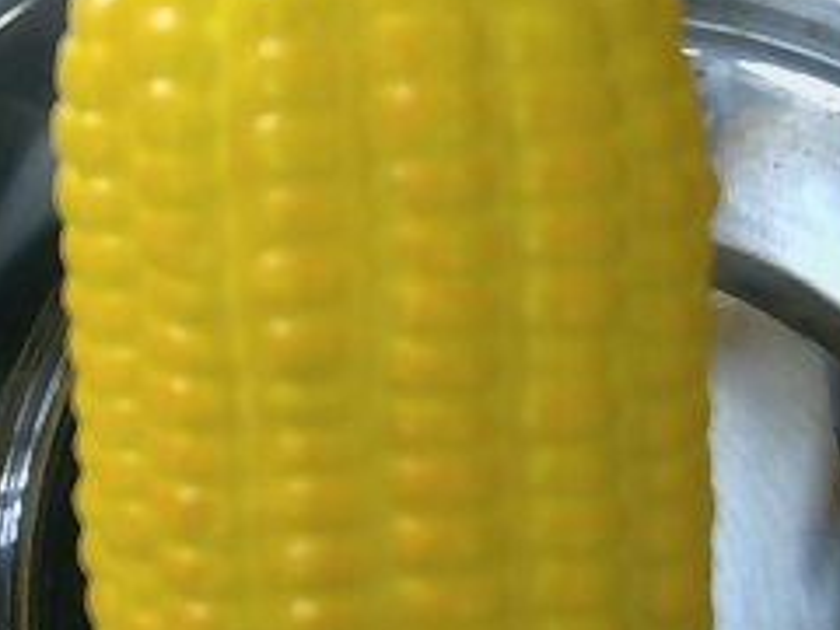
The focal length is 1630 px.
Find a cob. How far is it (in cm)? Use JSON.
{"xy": [383, 190], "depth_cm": 11.0}
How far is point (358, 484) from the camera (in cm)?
11.3
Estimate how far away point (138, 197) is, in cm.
11.7
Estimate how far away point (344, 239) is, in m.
0.11
